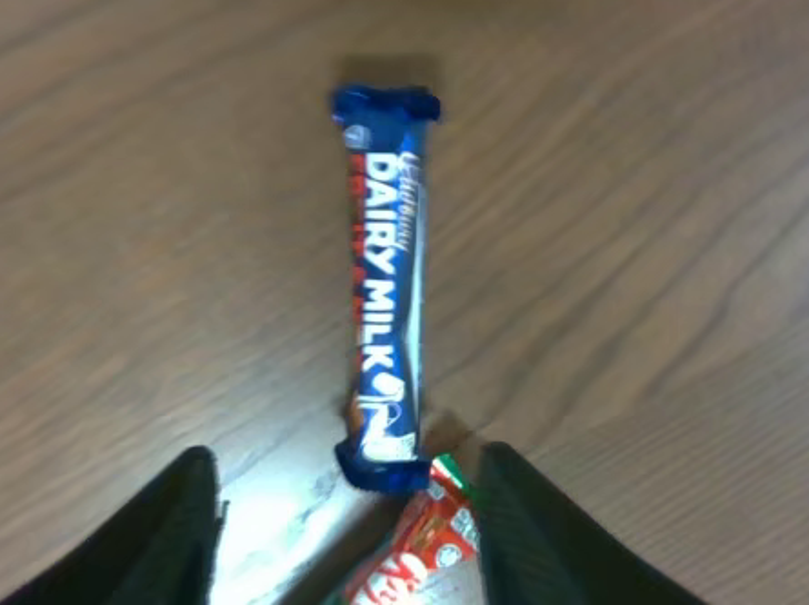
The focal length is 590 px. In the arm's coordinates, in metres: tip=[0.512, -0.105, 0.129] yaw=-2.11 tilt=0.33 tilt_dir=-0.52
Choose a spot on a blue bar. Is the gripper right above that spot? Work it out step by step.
Blue bar: pixel (384, 287)
Where the gripper would land: (343, 332)
Offset right in the picture ≈ 0.015 m
Offset up in the picture ≈ 0.020 m
Picture right, in the arm's axes = (cos(yaw), sin(yaw)) = (cos(-2.11), sin(-2.11)) = (-0.513, -0.858)
Picture up, in the arm's axes = (-sin(yaw), cos(yaw)) = (0.858, -0.513)
Move = offset right · picture right + offset up · picture up = 0.015 · (-0.513, -0.858) + 0.020 · (0.858, -0.513) = (0.009, -0.023) m
New position = tip + move = (0.512, -0.105) + (0.009, -0.023) = (0.521, -0.128) m
Length of the move = √(0.009² + (-0.023)²) = 0.025 m
Lined up (within 0.02 m)? 0.025 ≥ 0.02, so no
